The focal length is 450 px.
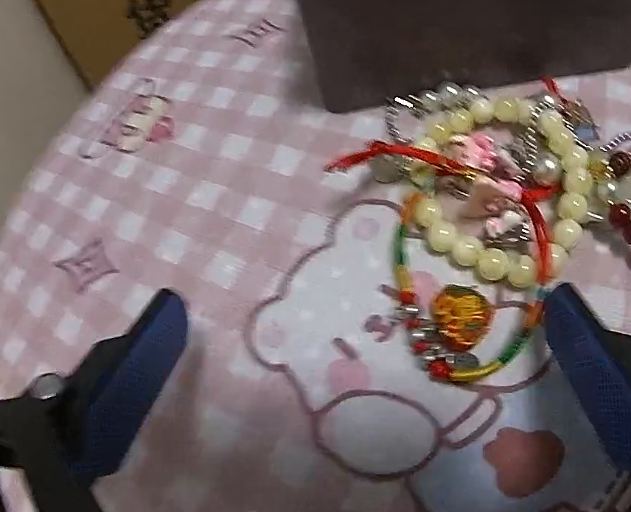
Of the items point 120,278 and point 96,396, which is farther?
point 120,278

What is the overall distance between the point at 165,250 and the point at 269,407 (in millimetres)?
71

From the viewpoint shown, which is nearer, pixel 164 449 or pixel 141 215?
pixel 164 449

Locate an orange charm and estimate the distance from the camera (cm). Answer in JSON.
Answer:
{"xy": [455, 317], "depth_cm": 12.2}

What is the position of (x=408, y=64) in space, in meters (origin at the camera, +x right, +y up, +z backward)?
(0.034, 0.071, -0.156)

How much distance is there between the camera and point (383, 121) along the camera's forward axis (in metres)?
0.170

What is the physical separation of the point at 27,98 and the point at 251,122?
0.774m

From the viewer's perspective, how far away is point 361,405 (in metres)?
0.124

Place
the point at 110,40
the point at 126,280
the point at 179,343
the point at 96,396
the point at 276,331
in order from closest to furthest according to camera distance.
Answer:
the point at 96,396 < the point at 179,343 < the point at 276,331 < the point at 126,280 < the point at 110,40

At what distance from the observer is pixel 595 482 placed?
95mm

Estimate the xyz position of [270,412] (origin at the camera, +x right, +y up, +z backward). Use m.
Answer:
(-0.014, -0.046, -0.128)

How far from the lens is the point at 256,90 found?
0.194 meters

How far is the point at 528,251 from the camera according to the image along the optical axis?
0.128 meters

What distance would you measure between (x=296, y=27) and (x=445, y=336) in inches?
6.76

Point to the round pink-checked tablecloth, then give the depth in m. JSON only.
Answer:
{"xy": [230, 225], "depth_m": 0.163}

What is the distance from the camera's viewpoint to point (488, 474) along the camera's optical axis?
10.6cm

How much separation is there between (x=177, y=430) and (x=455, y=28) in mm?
164

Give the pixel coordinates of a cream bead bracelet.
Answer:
(510,254)

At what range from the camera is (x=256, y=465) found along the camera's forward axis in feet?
0.397

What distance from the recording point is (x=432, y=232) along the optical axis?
13.8cm
